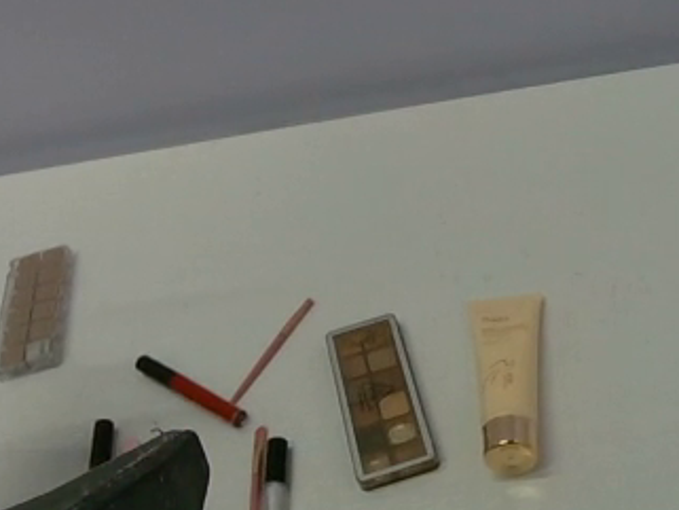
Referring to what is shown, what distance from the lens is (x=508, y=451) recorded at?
1.543 feet

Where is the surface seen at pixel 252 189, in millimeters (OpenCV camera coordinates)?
(-73, -56, 748)

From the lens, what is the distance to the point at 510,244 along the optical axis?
62.4 centimetres

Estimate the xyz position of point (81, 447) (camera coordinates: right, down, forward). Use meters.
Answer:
(-0.177, 0.133, 0.590)

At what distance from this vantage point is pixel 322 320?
0.617m

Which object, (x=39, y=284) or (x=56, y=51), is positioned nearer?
(x=39, y=284)

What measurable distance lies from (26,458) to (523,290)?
1.202 ft

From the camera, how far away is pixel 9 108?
84.8 cm

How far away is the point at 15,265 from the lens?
73.8cm

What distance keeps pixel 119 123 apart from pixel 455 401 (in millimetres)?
480

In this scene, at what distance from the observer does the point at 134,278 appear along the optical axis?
70.3 centimetres

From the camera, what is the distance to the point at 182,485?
0.457 ft

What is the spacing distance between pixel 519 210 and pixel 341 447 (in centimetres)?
23.9

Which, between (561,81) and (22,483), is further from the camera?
(561,81)

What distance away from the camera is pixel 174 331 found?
0.649 metres

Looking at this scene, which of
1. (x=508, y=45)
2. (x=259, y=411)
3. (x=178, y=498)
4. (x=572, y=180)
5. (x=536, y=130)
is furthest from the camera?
(x=508, y=45)

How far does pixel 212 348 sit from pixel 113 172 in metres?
0.266
